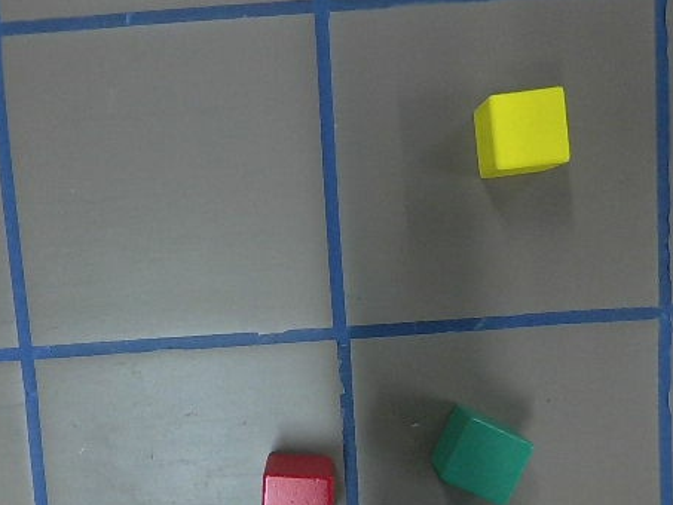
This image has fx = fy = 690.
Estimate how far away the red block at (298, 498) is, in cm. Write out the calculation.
True size ≈ 4.8 cm
Edge pixels: (263, 497), (332, 499)
Size in the image = √((332 − 263)² + (499 − 497)²) = 69 px
Distance from the camera = focal length × true size / size in the image = 690 × 4.8 / 69 = 48.0 cm
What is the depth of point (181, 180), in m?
0.507
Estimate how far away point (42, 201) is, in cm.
51.0
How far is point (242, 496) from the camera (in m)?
0.530
